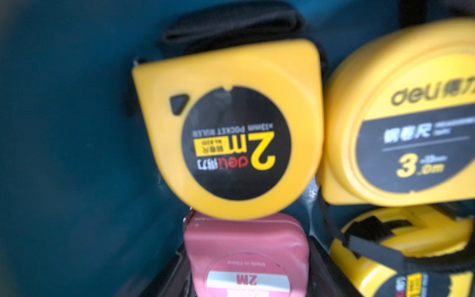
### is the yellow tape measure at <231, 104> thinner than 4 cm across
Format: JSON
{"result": false}

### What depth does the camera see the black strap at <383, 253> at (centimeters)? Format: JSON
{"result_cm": 5.9}

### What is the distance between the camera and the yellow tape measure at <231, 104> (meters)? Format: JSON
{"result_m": 0.050}

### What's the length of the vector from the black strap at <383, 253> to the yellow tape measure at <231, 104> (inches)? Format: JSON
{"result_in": 2.8}

